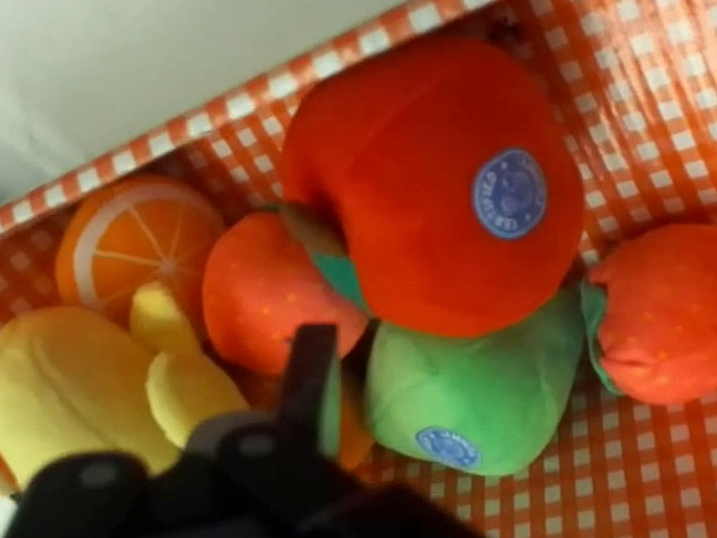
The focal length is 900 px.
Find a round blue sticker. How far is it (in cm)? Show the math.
Position in the image: (512, 188)
Edges: (496, 155), (523, 235)
Size in pixels = √((523 - 496)² + (235 - 155)²) = 84 px
Actual size ≈ 2.0 cm
Distance from the camera = focal length · actual size / size in pixels = 900 · 2.0 / 84 = 21.4 cm
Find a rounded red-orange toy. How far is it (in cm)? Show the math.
Position in the image: (675, 292)
Edges: (641, 236), (712, 391)
Size in pixels = √((712 - 641)² + (391 - 236)²) = 170 px
Actual size ≈ 4.8 cm
Distance from the camera = focal length · actual size / size in pixels = 900 · 4.8 / 170 = 25.4 cm
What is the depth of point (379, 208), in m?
0.212
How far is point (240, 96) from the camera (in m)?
0.179
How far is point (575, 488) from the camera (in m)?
0.278
